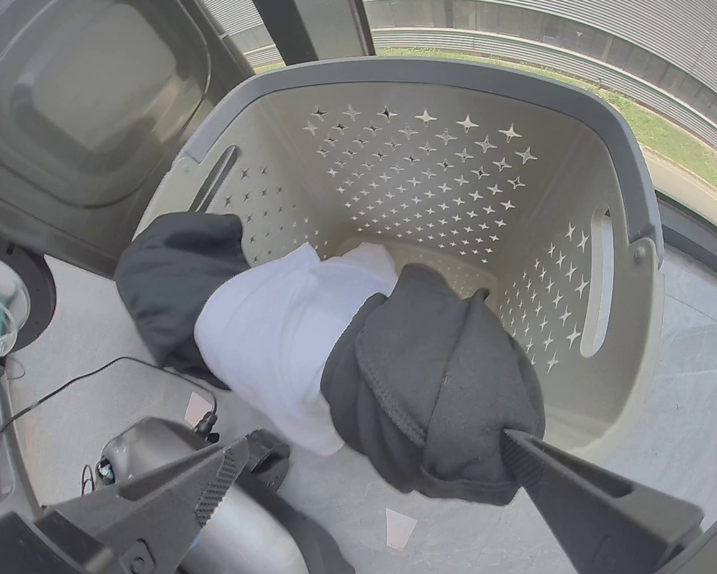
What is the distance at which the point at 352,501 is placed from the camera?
36.1 cm

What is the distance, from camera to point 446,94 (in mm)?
199

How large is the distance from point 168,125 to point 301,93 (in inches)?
8.00

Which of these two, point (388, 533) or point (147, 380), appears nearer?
point (388, 533)

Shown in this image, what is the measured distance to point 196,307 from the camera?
0.187m

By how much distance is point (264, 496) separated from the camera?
24.9cm

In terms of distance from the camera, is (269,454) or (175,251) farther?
(269,454)

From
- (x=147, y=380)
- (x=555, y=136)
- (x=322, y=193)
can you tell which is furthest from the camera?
(x=147, y=380)

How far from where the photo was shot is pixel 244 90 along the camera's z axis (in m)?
0.245

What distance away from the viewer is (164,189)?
22.5 cm

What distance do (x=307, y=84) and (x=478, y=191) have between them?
0.229m

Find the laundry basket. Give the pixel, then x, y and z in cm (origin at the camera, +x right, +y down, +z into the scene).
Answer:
(415, 73), at (4.7, -19.0, 19.4)

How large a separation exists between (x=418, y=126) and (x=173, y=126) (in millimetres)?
331

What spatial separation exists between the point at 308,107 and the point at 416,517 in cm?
60.3

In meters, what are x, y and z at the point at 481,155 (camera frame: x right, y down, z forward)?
(0.127, -0.140, 0.243)

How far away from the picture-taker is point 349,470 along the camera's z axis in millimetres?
383

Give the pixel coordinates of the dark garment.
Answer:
[434,383]

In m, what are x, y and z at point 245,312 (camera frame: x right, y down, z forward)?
(-0.076, 0.016, 0.168)

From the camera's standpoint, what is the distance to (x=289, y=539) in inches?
8.10
